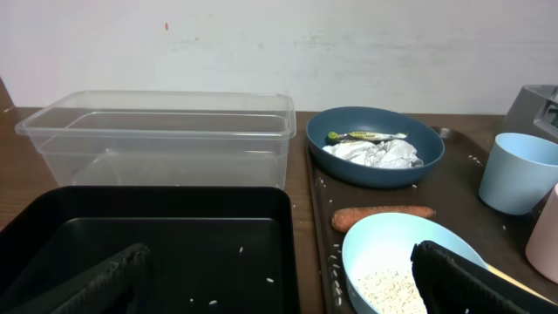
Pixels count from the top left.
Prompt: How far is the light blue plastic cup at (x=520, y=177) from the closed-fingertip point along each camera axis (x right, y down, z forward)? Report x, y, z in mm, measured from the fingertips.
Response: (274, -11, 225)

